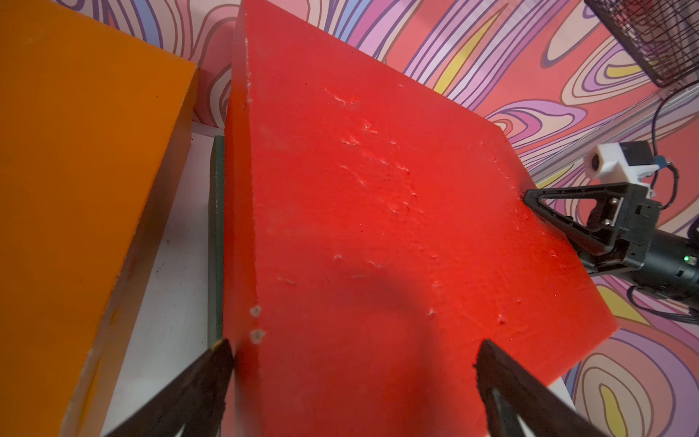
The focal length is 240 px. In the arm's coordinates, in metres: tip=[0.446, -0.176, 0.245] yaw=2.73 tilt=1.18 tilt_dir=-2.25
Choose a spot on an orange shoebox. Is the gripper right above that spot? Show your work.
Orange shoebox: pixel (75, 189)
Spot straight below the gripper: (350, 353)
Error right in the picture ≈ -0.146 m
Error up in the picture ≈ 0.094 m
Picture right, in the arm's axes = (cos(yaw), sin(yaw)) = (cos(2.73), sin(2.73)) = (-0.916, 0.400)
Picture up, in the arm's axes = (-sin(yaw), cos(yaw)) = (-0.400, -0.916)
Move = error right × picture right + error up × picture up = -0.146 × (-0.916, 0.400) + 0.094 × (-0.400, -0.916) = (0.096, -0.145) m
New position = tip + move = (0.446, -0.176) + (0.096, -0.145) = (0.542, -0.321) m
Distance to move = √(0.096² + (-0.145)²) = 0.174 m
Lined up (within 0.02 m)? 0.174 ≥ 0.02, so no
